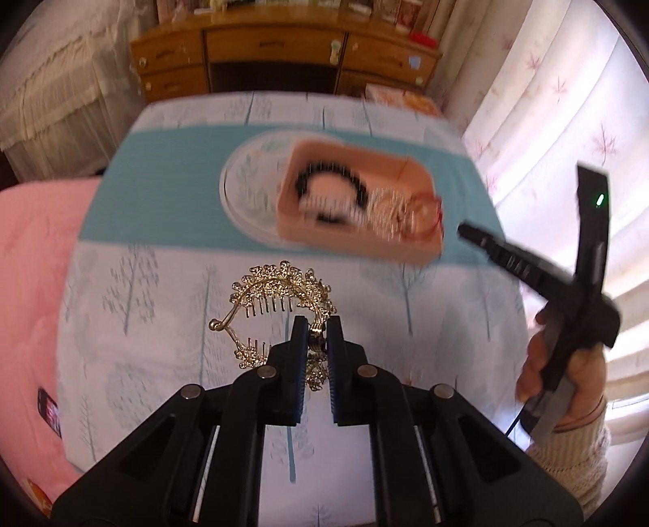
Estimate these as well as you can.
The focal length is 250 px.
farther from camera: pixel (336, 363) or pixel (136, 216)?
=> Pixel (136, 216).
Range to pixel (449, 360)? Give it in cm. Write numbers in words.
=> Twenty-three centimetres.
30 centimetres — is pixel (338, 431) closer than that to the camera? Write 1 for yes and 0 for no.
=> 1
How far back from pixel (151, 221) is pixel (469, 204) along the optical axis? Give it in cm. Write numbers in words.
=> Eight centimetres.
camera to pixel (140, 241) distance pls
Give it in cm. Write numbers in words.
=> Twenty-five centimetres.
Next, the distance between pixel (336, 363) and pixel (338, 431). Give it in cm. Write numbers in words.
=> Seventeen centimetres.
